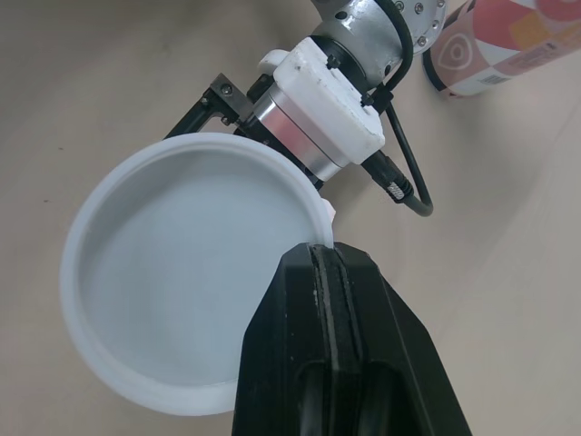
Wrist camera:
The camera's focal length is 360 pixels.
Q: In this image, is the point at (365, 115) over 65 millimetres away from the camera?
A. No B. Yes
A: B
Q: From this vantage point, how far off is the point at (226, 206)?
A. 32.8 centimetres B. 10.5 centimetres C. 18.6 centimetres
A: B
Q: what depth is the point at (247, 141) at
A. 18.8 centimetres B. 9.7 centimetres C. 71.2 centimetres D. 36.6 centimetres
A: B
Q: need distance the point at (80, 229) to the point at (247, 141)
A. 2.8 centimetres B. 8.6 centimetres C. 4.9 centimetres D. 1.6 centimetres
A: C
